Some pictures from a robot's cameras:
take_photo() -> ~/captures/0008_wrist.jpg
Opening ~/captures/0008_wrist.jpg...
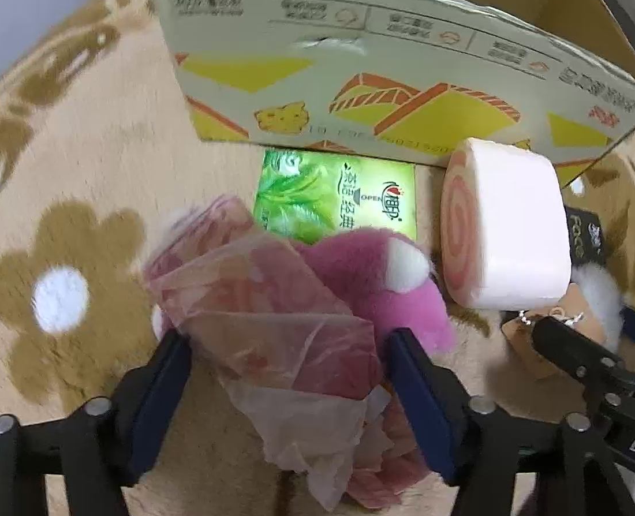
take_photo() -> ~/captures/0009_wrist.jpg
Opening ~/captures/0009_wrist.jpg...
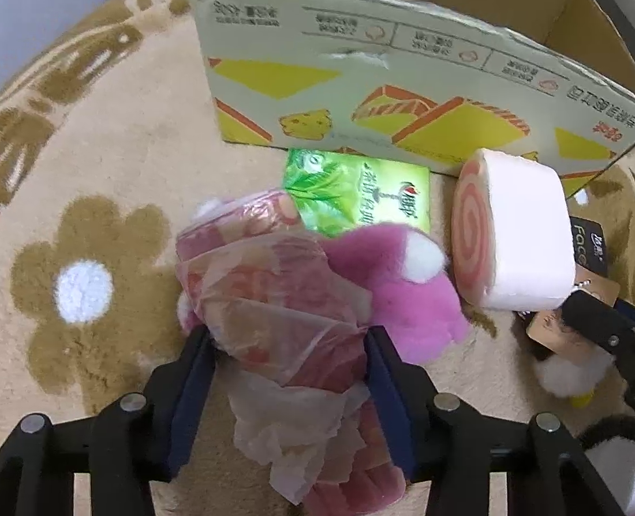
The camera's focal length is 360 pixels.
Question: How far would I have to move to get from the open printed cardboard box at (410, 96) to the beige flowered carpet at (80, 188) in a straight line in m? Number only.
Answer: 0.20

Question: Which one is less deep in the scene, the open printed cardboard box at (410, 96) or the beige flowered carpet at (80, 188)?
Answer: open printed cardboard box

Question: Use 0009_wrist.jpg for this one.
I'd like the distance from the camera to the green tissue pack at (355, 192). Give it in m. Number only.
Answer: 0.17

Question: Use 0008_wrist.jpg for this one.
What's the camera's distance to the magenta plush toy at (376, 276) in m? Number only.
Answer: 0.12

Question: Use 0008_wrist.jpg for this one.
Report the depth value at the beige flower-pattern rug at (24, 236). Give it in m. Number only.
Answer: 0.16

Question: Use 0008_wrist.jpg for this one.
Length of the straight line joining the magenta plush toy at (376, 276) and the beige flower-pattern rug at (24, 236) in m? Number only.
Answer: 0.20

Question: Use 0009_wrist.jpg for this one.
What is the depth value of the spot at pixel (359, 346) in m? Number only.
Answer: 0.11

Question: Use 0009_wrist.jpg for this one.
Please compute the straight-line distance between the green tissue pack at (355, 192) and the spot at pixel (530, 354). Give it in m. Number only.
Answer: 0.14

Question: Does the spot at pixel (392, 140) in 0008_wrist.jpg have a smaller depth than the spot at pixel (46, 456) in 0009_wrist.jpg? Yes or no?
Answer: no

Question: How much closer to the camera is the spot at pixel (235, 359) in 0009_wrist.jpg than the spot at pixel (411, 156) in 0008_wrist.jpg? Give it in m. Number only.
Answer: 0.08

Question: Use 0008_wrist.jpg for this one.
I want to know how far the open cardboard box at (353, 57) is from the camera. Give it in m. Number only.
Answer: 0.13

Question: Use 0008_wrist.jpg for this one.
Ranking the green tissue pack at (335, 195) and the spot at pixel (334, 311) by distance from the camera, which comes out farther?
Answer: green tissue pack at (335, 195)

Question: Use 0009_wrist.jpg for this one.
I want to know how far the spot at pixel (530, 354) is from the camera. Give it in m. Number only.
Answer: 0.18

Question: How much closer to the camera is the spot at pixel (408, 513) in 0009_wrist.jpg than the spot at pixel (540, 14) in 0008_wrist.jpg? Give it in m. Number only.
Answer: 0.06

